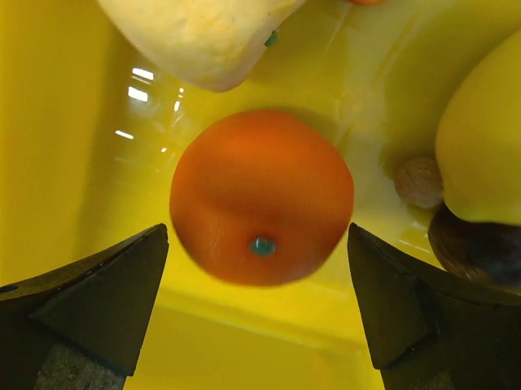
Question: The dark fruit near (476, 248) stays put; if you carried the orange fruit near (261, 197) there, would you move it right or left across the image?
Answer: right

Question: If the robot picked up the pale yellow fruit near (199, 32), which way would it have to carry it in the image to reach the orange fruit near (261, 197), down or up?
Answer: down

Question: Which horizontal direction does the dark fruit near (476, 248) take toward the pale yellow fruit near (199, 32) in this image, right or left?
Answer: left

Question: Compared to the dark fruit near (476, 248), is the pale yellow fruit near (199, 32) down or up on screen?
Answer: up

